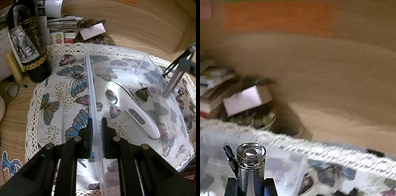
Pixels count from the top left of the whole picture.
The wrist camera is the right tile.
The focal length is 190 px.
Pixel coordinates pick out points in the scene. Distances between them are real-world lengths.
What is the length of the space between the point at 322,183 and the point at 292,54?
0.758 ft

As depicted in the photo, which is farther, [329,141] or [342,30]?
[329,141]

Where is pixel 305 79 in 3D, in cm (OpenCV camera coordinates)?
(1.5, -3.5, 37.2)

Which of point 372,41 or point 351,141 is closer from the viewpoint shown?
point 372,41

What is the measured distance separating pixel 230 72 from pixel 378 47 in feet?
0.980

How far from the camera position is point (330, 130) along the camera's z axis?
0.403 metres

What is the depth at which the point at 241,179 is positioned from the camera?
0.101 metres

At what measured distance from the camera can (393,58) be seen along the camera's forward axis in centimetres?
31.4

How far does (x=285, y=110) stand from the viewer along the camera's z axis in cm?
40.6

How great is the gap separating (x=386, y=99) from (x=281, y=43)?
8.84 inches

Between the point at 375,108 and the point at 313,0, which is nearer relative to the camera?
the point at 313,0

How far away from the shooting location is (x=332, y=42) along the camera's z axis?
330mm

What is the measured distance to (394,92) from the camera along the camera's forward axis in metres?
0.339

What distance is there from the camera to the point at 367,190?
0.903 ft

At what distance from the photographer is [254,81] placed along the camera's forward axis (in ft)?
1.158

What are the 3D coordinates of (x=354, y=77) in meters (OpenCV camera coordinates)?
(0.107, -0.042, 0.348)

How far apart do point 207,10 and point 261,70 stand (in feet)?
0.569
